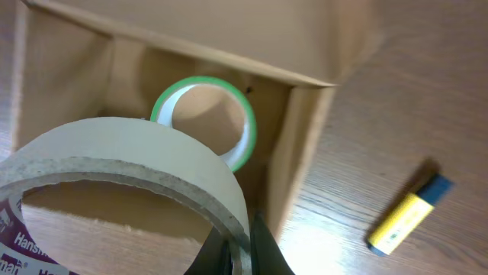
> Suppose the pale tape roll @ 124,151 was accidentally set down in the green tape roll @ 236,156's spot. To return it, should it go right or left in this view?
left
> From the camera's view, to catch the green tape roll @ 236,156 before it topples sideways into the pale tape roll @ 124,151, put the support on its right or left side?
left
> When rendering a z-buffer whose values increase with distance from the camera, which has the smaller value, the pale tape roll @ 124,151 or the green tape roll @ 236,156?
the pale tape roll
